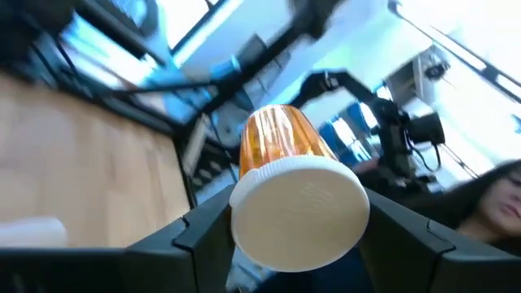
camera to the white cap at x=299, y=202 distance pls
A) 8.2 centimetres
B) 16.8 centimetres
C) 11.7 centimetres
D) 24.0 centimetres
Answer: A
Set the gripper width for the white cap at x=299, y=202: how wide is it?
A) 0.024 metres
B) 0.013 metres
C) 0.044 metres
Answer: C
